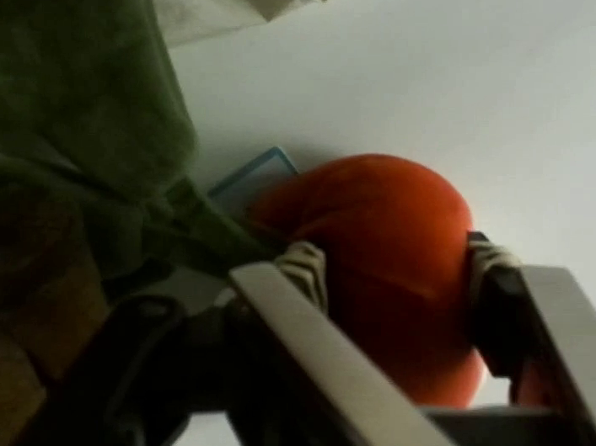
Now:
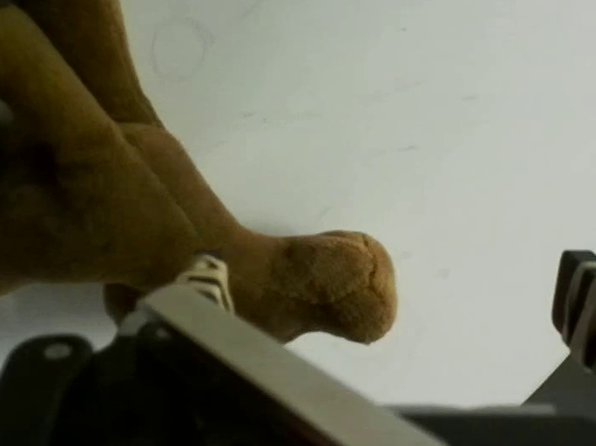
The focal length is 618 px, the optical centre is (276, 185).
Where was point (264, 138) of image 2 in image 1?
hidden
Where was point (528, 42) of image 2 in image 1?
hidden
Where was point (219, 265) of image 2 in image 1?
on the gripper
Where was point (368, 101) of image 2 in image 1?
hidden
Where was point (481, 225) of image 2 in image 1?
out of view
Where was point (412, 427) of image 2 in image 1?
on the gripper
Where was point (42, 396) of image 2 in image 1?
on the gripper
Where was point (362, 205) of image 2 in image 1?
out of view
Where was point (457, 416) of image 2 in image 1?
on the gripper
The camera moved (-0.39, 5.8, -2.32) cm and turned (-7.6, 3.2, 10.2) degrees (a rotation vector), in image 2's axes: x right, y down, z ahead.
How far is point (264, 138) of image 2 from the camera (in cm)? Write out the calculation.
Same point in image 1: hidden, so can't triangulate
Depth: about 25.3 cm
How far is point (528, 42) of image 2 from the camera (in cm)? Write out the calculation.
Same point in image 1: hidden, so can't triangulate
Depth: about 24.1 cm
